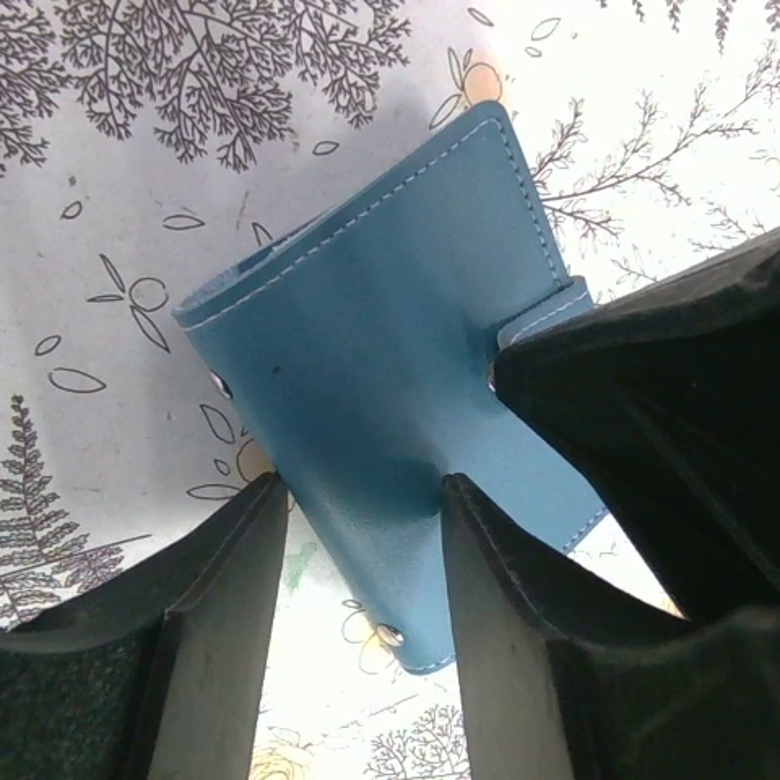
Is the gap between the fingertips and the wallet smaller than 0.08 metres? Yes
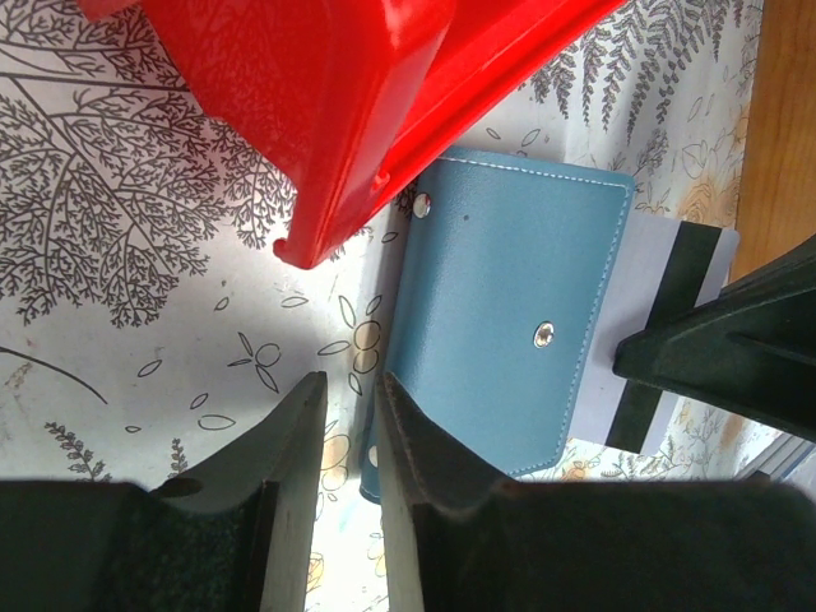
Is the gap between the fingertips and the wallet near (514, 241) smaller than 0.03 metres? No
